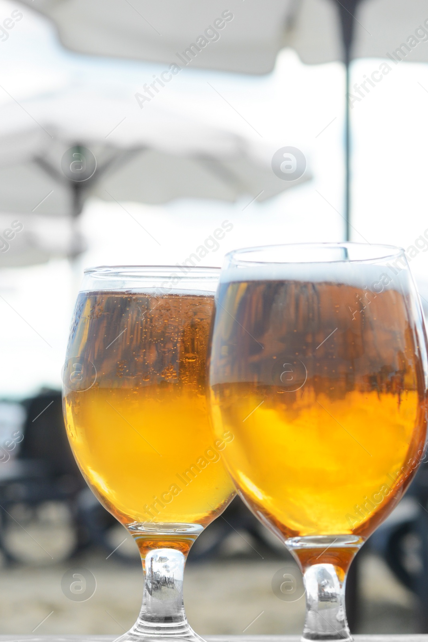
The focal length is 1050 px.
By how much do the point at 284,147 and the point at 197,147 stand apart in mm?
720

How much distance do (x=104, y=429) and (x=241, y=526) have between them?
8.43 meters

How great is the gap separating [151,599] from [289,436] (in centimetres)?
23

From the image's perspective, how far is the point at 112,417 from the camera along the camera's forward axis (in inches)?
36.4

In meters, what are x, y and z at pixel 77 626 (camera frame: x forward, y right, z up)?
(5.96, -0.77, -1.71)

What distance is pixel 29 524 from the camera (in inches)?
480

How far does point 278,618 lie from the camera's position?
6.22m

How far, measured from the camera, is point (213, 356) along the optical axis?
2.68 ft

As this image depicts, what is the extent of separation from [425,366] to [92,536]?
7963 millimetres

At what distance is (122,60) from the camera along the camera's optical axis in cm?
672

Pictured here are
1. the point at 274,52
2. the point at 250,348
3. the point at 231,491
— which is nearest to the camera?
the point at 250,348

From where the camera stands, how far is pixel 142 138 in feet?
27.5

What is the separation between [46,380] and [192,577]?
6219 millimetres

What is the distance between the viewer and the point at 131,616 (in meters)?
6.36

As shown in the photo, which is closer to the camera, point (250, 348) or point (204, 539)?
point (250, 348)

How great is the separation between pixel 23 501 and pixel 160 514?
858cm

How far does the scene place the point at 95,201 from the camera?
386 inches

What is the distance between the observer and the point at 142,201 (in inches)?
376

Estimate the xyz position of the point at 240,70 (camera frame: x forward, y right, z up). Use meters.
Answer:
(6.96, 0.18, 1.67)

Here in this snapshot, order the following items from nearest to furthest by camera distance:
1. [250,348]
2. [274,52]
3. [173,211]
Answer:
[250,348], [274,52], [173,211]

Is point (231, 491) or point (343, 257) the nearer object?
point (343, 257)

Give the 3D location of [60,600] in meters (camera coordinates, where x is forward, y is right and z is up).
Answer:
(7.03, -1.02, -1.84)

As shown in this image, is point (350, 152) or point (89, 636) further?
point (350, 152)
